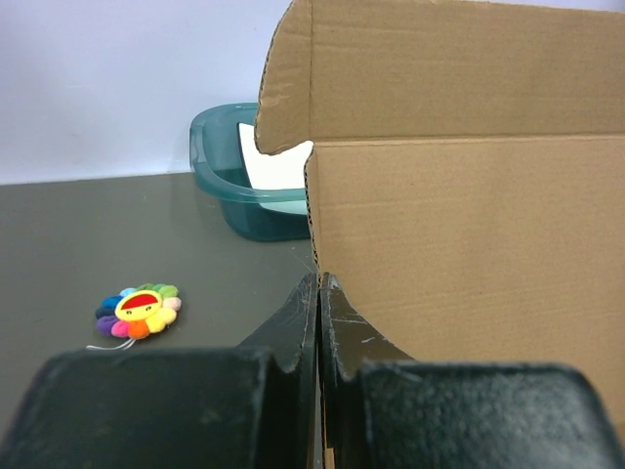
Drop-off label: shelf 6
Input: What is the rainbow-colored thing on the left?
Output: It is a small plush flower with multicolored petals and a smiling face.
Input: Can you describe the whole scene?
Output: A large brown piece of cardboard fills the right side, with a dark gripper at its near edge. Behind it, a teal plastic tub holding something white sits on a gray surface near a pale wall. A colorful smiling plush flower with a white string lies to the left.
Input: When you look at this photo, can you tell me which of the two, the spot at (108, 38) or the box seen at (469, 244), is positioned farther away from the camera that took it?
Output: The spot at (108, 38).
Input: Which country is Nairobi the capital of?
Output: Kenya
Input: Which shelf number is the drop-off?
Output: Shelf 6
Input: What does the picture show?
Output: A dark two-fingered gripper is at the edge of a piece of cardboard, with a colorful plush flower and a teal plastic tub on the gray surface beyond.
